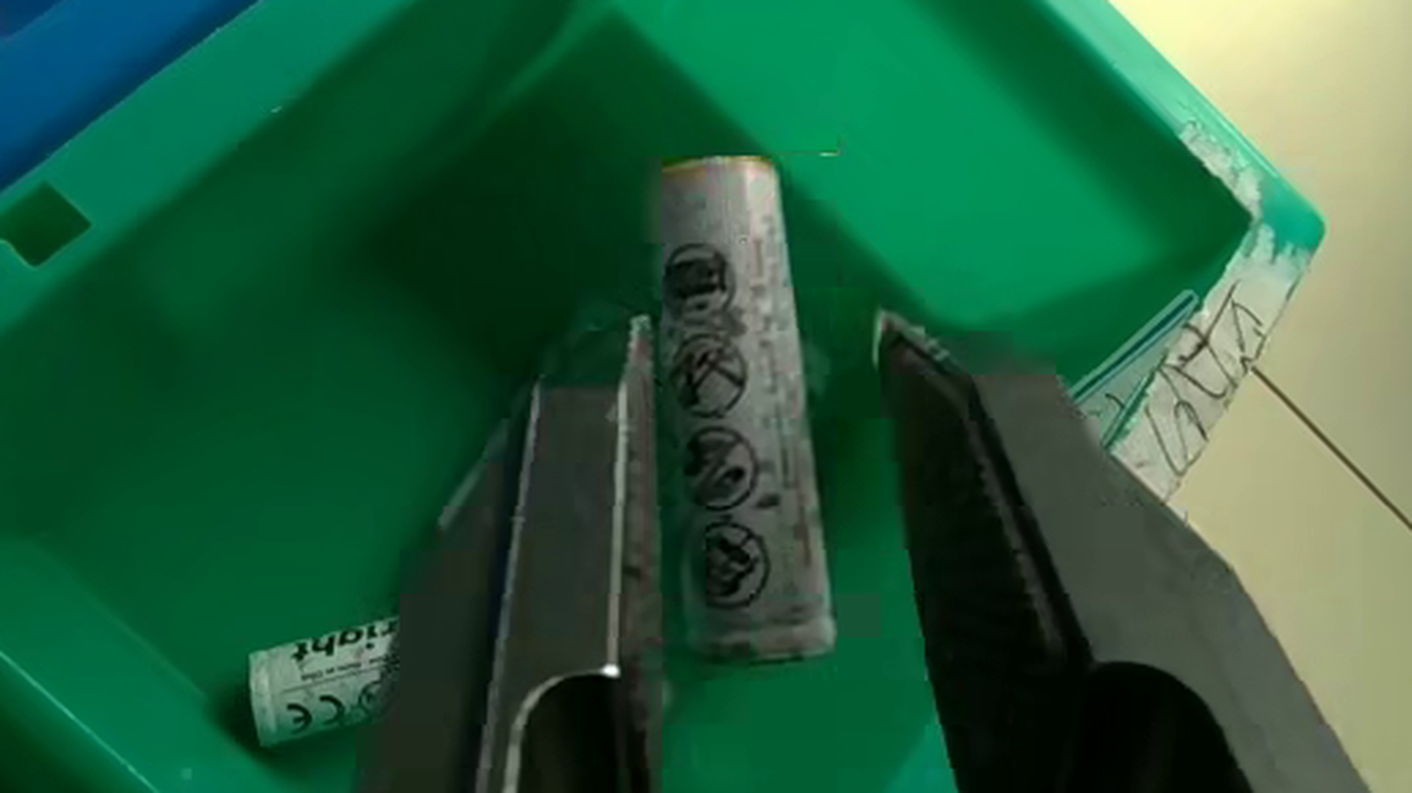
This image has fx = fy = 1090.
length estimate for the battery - 2 in.
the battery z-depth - 5 in.
